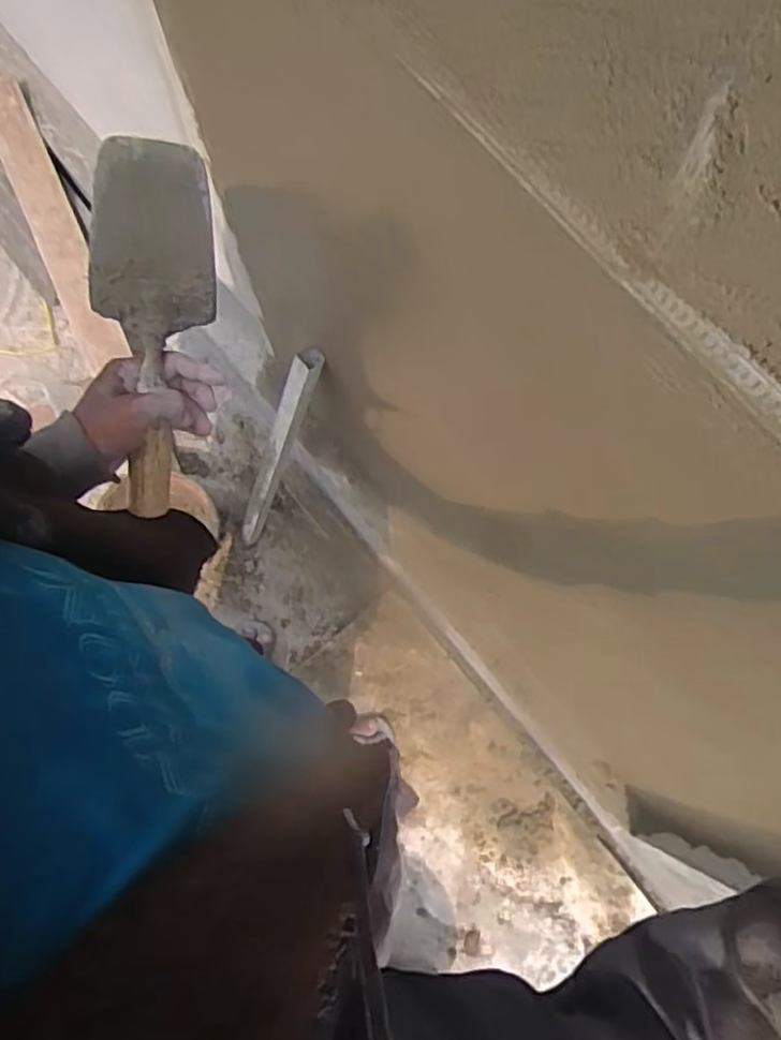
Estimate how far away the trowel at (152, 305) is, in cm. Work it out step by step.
Endpoints: (152, 139), (152, 517)
Real size ≈ 29.6 cm
Apparent size = 517 - 139 = 378 px
Focal length ≈ 700 px
Depth = focal length · real size / apparent size = 700 · 29.6 / 378 = 54.8 cm
